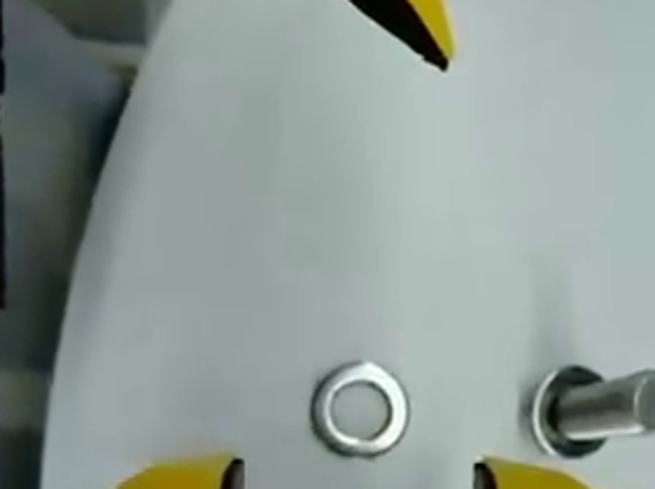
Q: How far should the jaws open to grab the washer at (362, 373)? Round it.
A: 4 cm
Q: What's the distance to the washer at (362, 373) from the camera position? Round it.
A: 18 cm
